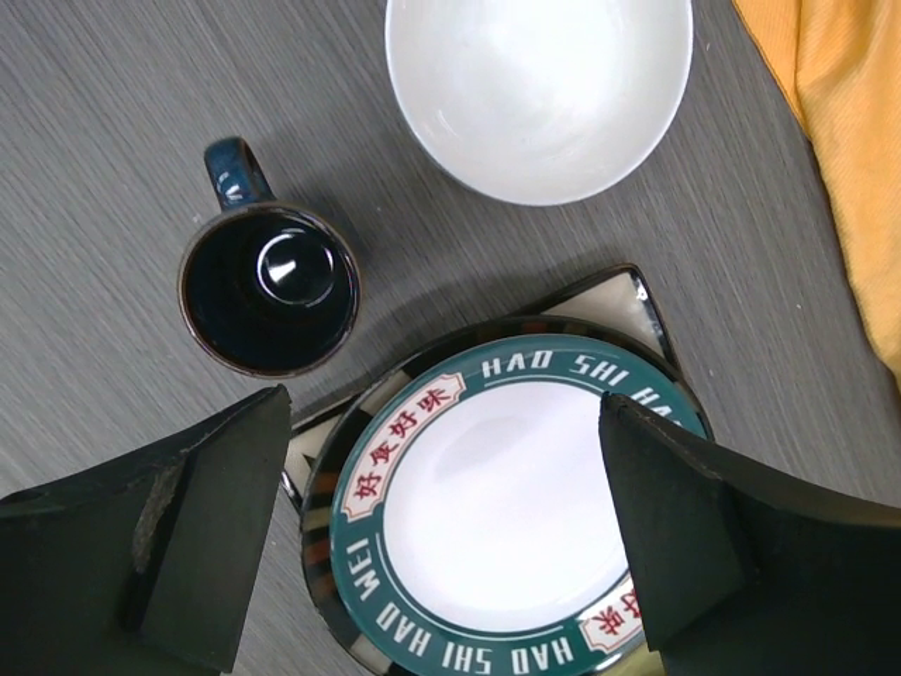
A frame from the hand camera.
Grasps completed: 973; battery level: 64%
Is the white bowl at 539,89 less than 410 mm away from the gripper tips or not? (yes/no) yes
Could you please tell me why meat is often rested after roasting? Resting lets the juices redistribute, so the meat stays moist when it is sliced.
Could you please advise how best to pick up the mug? Gently, by its handle.
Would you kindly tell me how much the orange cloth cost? Sorry, the photo can't show its price.
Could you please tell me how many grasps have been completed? 973 grasps.
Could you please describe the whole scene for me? Several pieces of tableware sit on a grey, finely streaked surface, including a dark mug, a white bowl and a stack topped by a green-rimmed dish with lettering. An orange cloth lies at the upper right, and two dark gripper fingers reach in from the lower corners.
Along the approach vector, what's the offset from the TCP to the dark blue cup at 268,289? 92 mm
